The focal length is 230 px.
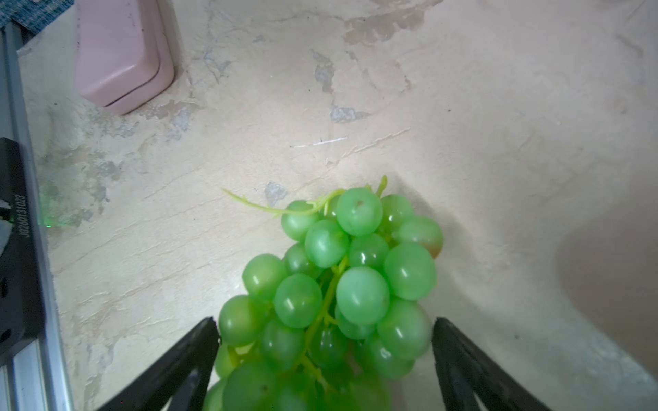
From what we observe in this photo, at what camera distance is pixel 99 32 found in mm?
196

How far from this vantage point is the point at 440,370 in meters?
0.090

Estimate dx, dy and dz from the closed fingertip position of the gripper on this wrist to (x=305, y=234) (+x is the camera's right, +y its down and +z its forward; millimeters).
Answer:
(-8, -37, 10)

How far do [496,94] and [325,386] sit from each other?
0.174m

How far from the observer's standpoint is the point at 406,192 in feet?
0.449

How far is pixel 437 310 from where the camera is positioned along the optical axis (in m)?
0.118

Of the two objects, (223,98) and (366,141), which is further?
(223,98)

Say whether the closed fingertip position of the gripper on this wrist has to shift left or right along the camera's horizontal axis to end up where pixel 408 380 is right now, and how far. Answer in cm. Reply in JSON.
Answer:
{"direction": "right", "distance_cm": 4.2}

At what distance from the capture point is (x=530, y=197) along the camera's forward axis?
0.122 metres

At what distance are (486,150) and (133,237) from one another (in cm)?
24.3

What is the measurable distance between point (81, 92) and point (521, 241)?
318mm

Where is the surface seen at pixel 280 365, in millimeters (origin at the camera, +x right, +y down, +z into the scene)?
(-17, 57, 87)

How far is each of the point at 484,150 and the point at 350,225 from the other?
101 millimetres

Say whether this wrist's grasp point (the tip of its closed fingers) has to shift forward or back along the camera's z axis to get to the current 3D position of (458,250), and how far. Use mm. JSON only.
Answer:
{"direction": "forward", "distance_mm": 28}

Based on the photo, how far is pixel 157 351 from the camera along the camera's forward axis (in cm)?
14.4

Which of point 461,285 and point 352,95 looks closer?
point 461,285

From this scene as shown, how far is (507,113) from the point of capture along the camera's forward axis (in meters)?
0.136

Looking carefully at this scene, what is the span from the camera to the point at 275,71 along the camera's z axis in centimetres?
18.5

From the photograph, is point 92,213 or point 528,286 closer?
point 528,286

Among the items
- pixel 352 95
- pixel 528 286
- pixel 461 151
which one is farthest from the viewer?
pixel 352 95

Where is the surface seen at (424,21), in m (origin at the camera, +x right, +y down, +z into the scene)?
(0.071, -0.122, 0.166)

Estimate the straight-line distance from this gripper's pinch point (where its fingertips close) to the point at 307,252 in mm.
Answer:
32

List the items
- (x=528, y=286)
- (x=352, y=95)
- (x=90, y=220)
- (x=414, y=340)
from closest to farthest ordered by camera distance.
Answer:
(x=414, y=340)
(x=528, y=286)
(x=352, y=95)
(x=90, y=220)

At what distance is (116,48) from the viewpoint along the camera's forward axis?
18.5 centimetres

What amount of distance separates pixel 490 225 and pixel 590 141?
0.221ft

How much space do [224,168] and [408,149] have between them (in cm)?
12.8

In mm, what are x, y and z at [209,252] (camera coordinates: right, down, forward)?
(-77, 31, 155)
